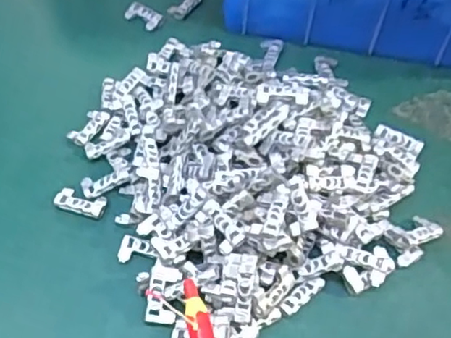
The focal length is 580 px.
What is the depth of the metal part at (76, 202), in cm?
35.2
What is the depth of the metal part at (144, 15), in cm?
45.3
